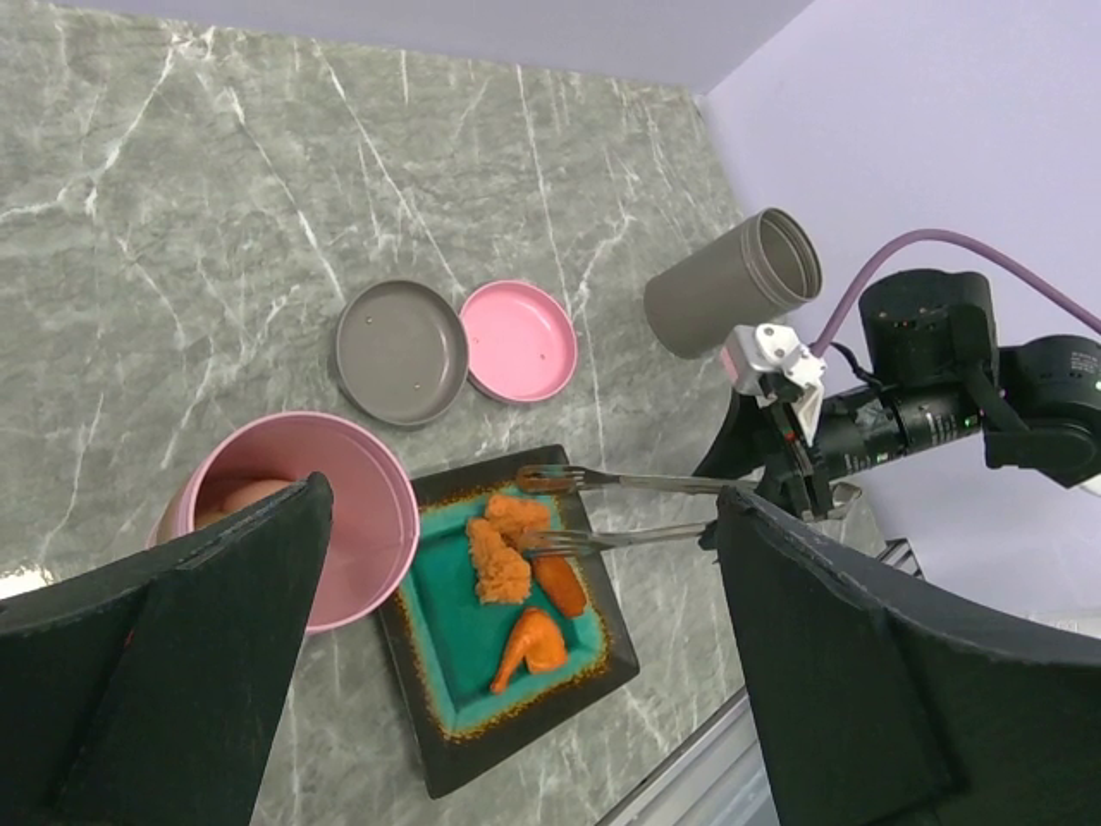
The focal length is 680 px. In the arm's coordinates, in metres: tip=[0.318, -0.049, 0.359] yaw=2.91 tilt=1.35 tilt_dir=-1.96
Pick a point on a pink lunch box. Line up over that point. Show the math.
Pink lunch box: at (369, 503)
Spot straight below the gripper: (215, 632)
Error right in the image ~ 0.045 m
Error up in the image ~ 0.063 m
Image right, in the arm's axes = (cos(yaw), sin(yaw)) = (cos(2.91), sin(2.91)) = (-0.973, 0.230)
Image up, in the arm's axes = (-sin(yaw), cos(yaw)) = (-0.230, -0.973)
Move = error right * image right + error up * image up = 0.045 * (-0.973, 0.230) + 0.063 * (-0.230, -0.973) = (-0.058, -0.051) m
New position = tip + move = (0.318, -0.049) + (-0.058, -0.051) = (0.260, -0.100) m
Distance to move = sqrt((-0.058)**2 + (-0.051)**2) = 0.077 m
Lined up before the move (within 0.02 m)? 0.077 >= 0.02, so no
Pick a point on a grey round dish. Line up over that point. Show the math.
Grey round dish: at (399, 353)
Spot straight below the gripper: (215, 632)
Error right in the image ~ 0.090 m
Error up in the image ~ 0.217 m
Image right, in the arm's axes = (cos(yaw), sin(yaw)) = (cos(2.91), sin(2.91)) = (-0.973, 0.230)
Image up, in the arm's axes = (-sin(yaw), cos(yaw)) = (-0.230, -0.973)
Move = error right * image right + error up * image up = 0.090 * (-0.973, 0.230) + 0.217 * (-0.230, -0.973) = (-0.137, -0.190) m
New position = tip + move = (0.318, -0.049) + (-0.137, -0.190) = (0.181, -0.239) m
Distance to move = sqrt((-0.137)**2 + (-0.190)**2) = 0.234 m
Lined up before the move (within 0.02 m)? 0.234 >= 0.02, so no
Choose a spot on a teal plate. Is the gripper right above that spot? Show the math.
Teal plate: at (451, 732)
Spot straight below the gripper: (215, 632)
Error right in the image ~ 0.159 m
Error up in the image ~ -0.055 m
Image right, in the arm's axes = (cos(yaw), sin(yaw)) = (cos(2.91), sin(2.91)) = (-0.973, 0.230)
Image up, in the arm's axes = (-sin(yaw), cos(yaw)) = (-0.230, -0.973)
Move = error right * image right + error up * image up = 0.159 * (-0.973, 0.230) + (-0.055) * (-0.230, -0.973) = (-0.142, 0.090) m
New position = tip + move = (0.318, -0.049) + (-0.142, 0.090) = (0.176, 0.041) m
Distance to move = sqrt((-0.142)**2 + 0.090**2) = 0.168 m
Lined up (within 0.02 m)? 0.168 >= 0.02, so no
